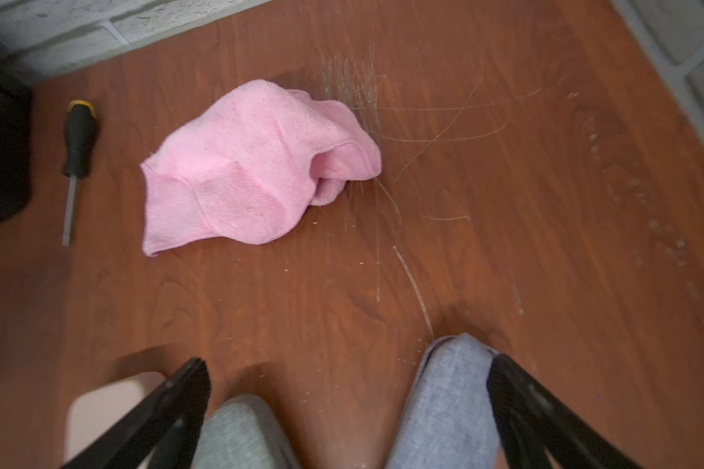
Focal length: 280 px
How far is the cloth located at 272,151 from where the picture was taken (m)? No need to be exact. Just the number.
0.23

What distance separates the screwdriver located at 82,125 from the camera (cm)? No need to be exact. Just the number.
32

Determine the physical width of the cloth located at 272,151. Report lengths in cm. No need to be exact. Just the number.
13

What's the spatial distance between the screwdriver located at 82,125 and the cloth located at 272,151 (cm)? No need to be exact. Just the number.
27

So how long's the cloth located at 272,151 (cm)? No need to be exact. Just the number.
23

